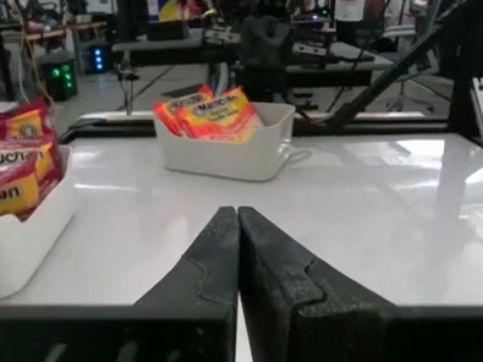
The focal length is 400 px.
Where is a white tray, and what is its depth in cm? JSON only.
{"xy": [250, 160], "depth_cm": 54.8}
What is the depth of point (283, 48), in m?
0.537
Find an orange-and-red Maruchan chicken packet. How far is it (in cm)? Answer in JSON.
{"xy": [219, 120], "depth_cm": 59.0}
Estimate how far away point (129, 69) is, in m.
1.210
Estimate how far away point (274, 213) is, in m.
0.477
